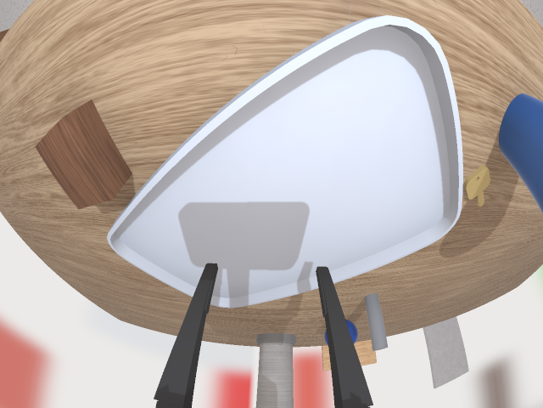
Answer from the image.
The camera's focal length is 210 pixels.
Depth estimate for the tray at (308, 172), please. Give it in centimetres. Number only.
11.1

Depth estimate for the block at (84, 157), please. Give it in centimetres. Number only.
7.8

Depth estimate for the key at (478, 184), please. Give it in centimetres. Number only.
10.7

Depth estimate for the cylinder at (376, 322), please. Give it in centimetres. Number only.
20.8

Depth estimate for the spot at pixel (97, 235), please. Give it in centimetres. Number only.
17.1

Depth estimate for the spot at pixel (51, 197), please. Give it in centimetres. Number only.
13.4

